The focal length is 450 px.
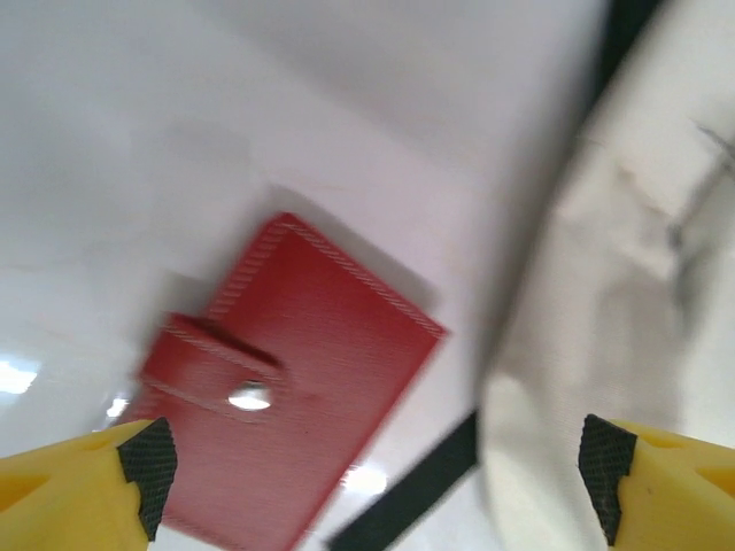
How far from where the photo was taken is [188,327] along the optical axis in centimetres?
13.5

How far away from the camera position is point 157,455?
0.293 feet

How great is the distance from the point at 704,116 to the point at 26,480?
0.691 feet

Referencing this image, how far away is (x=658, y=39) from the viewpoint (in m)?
0.15

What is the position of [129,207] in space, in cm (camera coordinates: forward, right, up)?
(13.3, -7.1, 1.9)

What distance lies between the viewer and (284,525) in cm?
16.3

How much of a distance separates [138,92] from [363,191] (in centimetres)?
7.3

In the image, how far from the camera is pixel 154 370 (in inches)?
5.29

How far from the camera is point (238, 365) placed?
14.0 cm

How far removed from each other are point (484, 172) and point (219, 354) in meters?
0.11

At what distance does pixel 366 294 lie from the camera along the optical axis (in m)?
0.15

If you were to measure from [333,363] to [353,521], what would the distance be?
3.14 inches

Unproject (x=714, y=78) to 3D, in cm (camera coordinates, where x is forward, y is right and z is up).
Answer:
(15.0, 11.6, 6.5)

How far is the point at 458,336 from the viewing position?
182mm

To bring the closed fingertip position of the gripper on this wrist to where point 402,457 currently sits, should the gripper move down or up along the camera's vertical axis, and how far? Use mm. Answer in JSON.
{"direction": "down", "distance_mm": 42}

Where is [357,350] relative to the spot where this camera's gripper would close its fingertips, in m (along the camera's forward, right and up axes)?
(0.060, -0.005, 0.008)

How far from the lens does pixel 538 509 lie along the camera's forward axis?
188 millimetres

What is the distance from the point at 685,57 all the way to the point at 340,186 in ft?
0.40

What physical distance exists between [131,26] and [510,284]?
6.13 inches

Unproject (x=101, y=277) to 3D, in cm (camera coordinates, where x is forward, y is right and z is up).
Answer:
(13.5, -8.0, -0.1)

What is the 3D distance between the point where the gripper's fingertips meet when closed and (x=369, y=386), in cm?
6.4

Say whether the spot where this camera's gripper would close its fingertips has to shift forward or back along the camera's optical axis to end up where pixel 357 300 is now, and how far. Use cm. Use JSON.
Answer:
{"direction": "forward", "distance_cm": 5.7}
